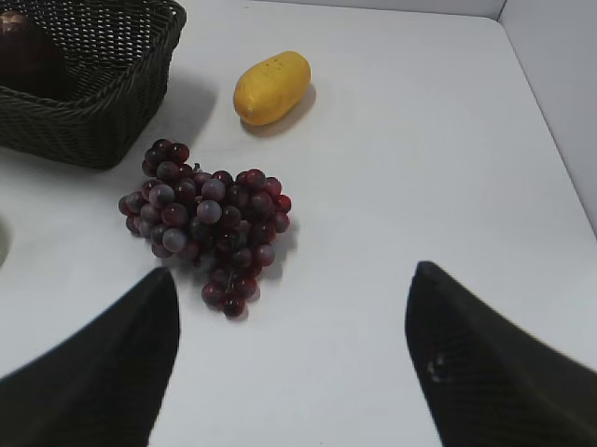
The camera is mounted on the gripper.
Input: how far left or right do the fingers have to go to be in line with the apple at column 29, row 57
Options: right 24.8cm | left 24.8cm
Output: left 24.8cm
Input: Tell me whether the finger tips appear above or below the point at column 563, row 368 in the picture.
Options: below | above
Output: above
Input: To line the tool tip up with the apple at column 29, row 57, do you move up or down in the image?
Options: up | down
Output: up
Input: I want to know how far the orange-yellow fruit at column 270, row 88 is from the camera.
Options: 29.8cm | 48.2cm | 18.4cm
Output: 48.2cm
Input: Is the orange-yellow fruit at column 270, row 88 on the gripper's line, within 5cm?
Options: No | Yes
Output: Yes
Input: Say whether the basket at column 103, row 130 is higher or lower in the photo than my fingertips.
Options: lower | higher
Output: higher
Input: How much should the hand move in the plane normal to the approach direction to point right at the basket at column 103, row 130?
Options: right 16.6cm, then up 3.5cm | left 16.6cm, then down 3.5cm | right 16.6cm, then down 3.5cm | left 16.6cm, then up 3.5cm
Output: left 16.6cm, then down 3.5cm
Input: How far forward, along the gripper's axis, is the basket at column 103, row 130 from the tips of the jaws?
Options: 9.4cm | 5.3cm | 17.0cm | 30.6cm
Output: 30.6cm
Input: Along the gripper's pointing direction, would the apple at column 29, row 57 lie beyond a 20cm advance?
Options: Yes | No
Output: Yes
